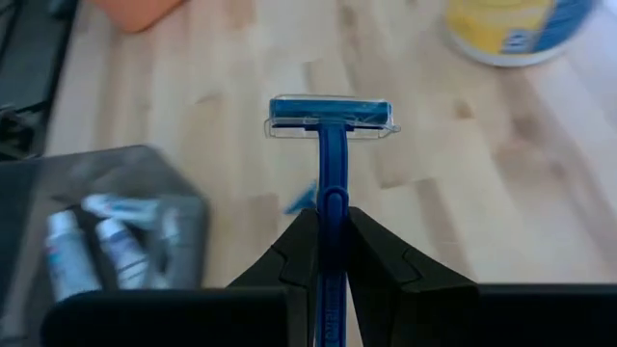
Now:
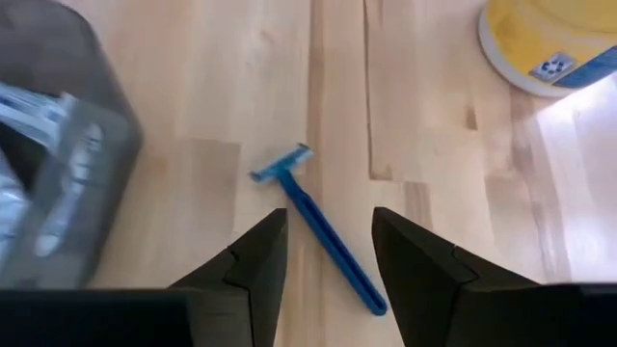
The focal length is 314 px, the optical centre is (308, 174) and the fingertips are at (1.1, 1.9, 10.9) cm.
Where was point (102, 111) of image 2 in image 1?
[183, 198]
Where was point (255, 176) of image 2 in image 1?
[288, 212]
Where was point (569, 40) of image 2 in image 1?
[510, 18]
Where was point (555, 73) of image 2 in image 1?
[525, 44]
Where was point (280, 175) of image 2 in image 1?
[307, 207]
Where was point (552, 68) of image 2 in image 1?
[518, 42]
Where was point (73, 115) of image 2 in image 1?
[165, 205]
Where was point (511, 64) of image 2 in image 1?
[482, 51]
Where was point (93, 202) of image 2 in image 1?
[186, 258]
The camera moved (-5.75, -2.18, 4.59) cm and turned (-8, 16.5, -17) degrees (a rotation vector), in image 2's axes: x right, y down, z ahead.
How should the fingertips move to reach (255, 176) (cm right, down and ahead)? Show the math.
Match in image 1: (288, 212)
Lens distortion: small
Without the rotation = (288, 212) rotated by (8, -16.5, 17) degrees = (190, 147)
Disparity in x = 190 − 255 = -65 px
Pixels from centre = 190 − 308 = -118 px
Depth = (focal length × move right − pixels from centre × move ahead) / disparity = (314 × (-5.75) − (-118) × 4.59) / (-65) = (-1805.5 − (-541.62)) / (-65) = -1263.88 / (-65) = 19.4 cm
Right of the camera = (x − centre x) × depth / focal length = (255 − 308) × 19.4 / 314 = -3.3 cm
Down from the camera = (y − centre y) × depth / focal length = (176 − 174) × 19.4 / 314 = 0.1 cm
From the fingertips = (right, down, depth) − fingertips = (-3.3, 0.1, 19.4) − (1.1, 1.9, 10.9) = (-4.4, -1.8, 8.5) cm
Would closing now pinch that exact spot? no
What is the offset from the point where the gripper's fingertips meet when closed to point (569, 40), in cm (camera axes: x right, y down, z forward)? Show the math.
Match in image 1: (510, 18)
Lens distortion: small
Without the rotation = (510, 18) rotated by (8, -16.5, 17) degrees = (446, 38)
Disparity in x = 446 − 569 = -123 px
Pixels from centre = 446 − 308 = 138 px
Depth = (focal length × move right − pixels from centre × move ahead) / disparity = (314 × (-5.75) − 138 × 4.59) / (-123) = (-1805.5 − 633.42) / (-123) = -2438.92 / (-123) = 19.8 cm
Right of the camera ≈ 16.7 cm
Down from the camera ≈ -8.5 cm
From the fingertips = (right, down, depth) − fingertips = (16.7, -8.5, 19.8) − (1.1, 1.9, 10.9) = (15.6, -10.4, 8.9) cm
Would closing now pinch that exact spot? no
